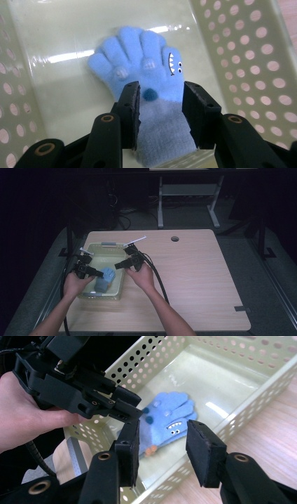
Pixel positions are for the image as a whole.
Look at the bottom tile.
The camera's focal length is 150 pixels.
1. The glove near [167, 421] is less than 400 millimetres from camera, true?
Yes.
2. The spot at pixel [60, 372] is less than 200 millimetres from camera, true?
Yes.
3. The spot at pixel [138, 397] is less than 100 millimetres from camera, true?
No.
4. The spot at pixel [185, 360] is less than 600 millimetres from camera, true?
Yes.
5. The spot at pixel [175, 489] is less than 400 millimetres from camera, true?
Yes.
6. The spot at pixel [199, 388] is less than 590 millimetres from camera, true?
Yes.
